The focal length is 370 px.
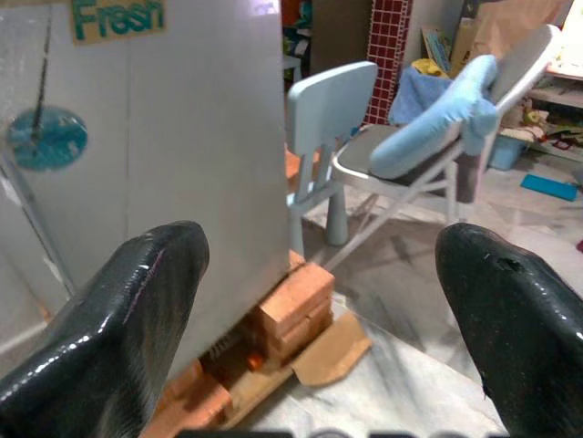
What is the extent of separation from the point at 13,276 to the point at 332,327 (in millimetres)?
800

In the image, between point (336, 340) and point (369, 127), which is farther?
point (369, 127)

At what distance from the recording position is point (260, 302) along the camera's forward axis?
0.893 metres

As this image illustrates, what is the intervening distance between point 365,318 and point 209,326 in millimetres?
508

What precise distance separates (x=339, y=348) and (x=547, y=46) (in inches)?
31.61

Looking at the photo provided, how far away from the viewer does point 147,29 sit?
46.1 cm

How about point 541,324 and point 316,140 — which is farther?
point 316,140

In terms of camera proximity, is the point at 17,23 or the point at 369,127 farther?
the point at 369,127

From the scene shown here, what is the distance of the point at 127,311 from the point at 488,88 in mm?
1015

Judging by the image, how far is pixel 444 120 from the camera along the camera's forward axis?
76.2 centimetres

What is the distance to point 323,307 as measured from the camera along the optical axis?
0.974 meters

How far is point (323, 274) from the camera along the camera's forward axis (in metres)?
0.969

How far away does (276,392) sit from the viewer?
2.972 feet

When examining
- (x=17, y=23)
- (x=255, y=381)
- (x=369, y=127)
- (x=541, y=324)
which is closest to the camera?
(x=541, y=324)

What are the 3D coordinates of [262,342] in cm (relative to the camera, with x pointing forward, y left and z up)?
(94.5, 8.2, -31.9)

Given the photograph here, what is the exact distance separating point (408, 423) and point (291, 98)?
2.599 feet

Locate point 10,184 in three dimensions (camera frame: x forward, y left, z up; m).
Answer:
(0.412, 0.317, 0.036)

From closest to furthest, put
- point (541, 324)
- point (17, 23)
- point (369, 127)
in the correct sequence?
1. point (541, 324)
2. point (17, 23)
3. point (369, 127)

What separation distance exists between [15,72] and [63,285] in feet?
0.885

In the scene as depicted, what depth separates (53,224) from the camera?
0.455m

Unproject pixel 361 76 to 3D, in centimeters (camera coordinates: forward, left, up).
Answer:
(101.0, -18.1, 38.4)

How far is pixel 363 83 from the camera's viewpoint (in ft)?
3.397

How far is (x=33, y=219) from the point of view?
1.440ft
